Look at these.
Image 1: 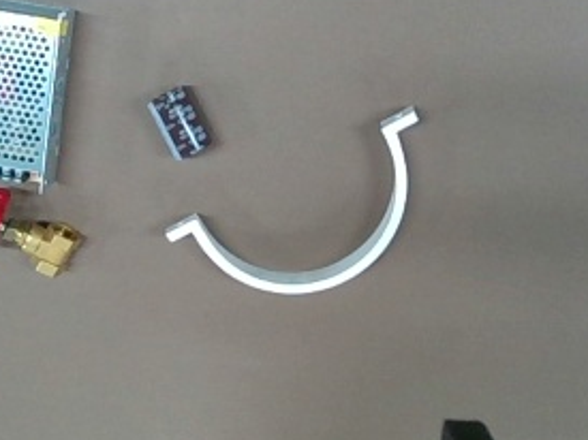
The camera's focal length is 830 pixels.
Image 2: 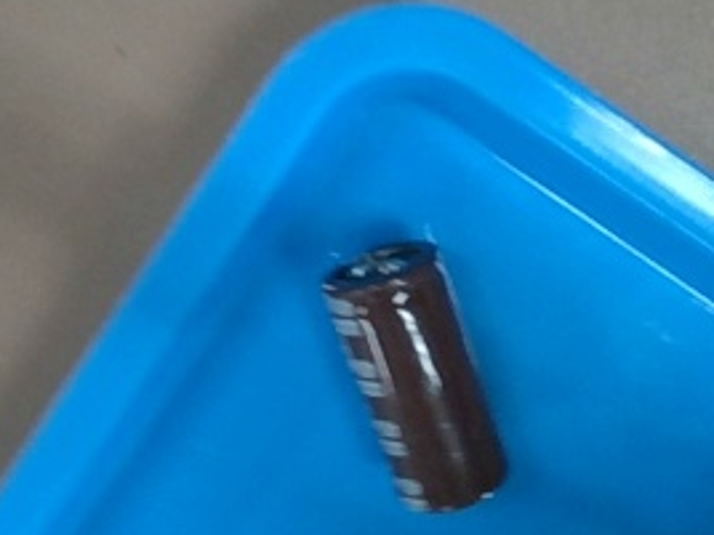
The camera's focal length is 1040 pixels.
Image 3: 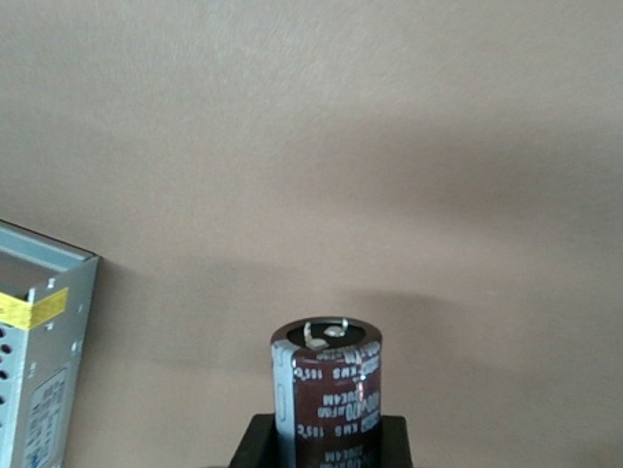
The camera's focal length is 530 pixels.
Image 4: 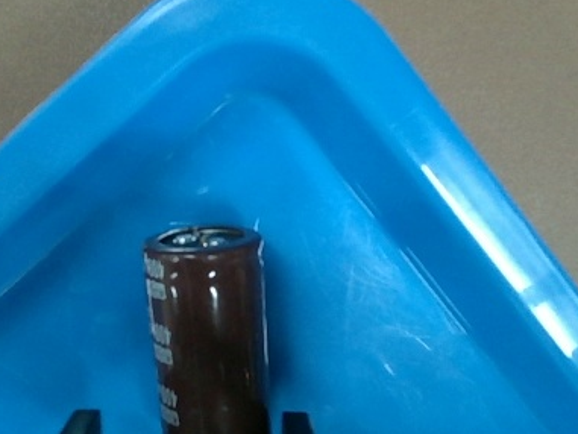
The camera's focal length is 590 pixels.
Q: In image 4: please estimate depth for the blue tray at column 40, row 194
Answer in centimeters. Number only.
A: 12
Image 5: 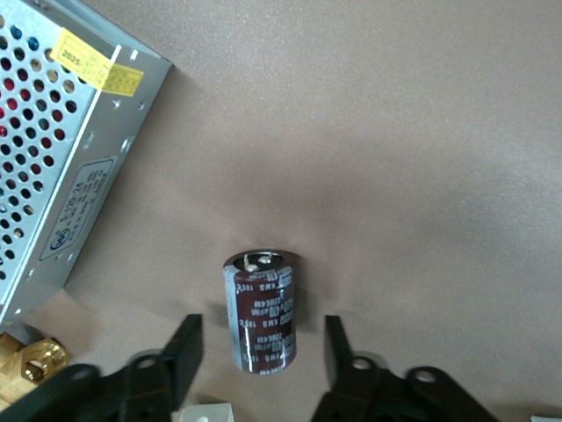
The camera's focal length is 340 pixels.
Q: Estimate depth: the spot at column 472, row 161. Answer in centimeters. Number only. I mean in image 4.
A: 13
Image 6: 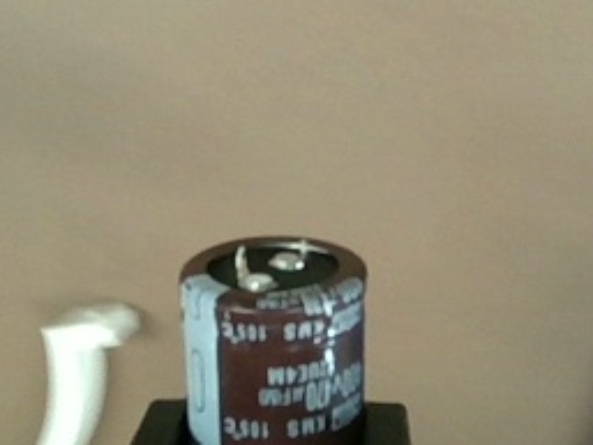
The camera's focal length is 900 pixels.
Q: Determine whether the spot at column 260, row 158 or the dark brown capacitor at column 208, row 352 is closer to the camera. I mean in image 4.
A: dark brown capacitor at column 208, row 352
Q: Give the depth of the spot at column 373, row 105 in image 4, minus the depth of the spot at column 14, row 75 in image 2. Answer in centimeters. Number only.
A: -13
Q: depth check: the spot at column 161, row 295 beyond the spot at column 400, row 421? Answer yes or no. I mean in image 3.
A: yes
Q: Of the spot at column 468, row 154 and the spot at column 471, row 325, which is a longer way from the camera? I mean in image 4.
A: spot at column 471, row 325
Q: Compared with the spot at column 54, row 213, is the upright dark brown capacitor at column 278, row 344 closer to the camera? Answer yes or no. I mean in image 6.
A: yes
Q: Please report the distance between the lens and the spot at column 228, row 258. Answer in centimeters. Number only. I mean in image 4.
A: 13
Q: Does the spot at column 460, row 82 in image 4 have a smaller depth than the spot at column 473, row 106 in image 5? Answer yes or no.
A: no
